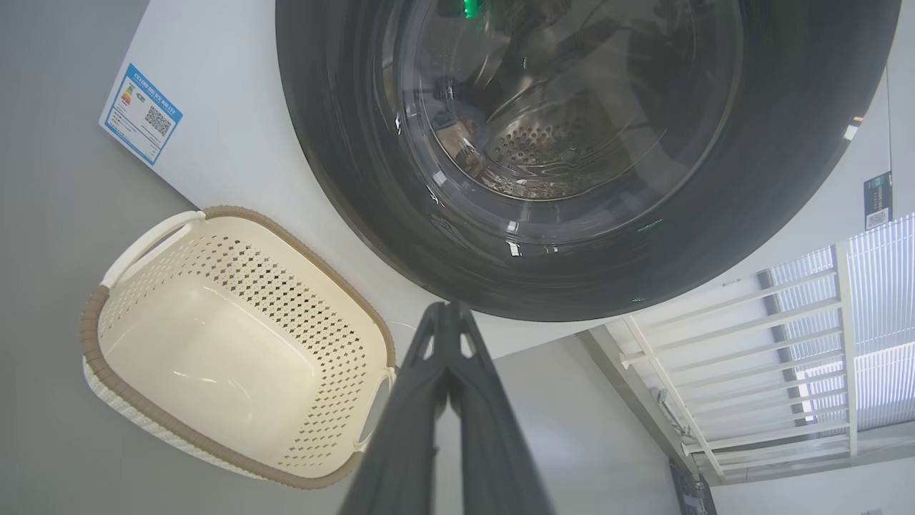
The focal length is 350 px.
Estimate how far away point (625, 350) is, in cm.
174.4
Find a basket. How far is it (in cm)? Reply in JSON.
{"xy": [239, 349], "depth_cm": 45.0}
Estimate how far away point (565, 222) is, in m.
0.394
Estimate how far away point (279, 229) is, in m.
0.404
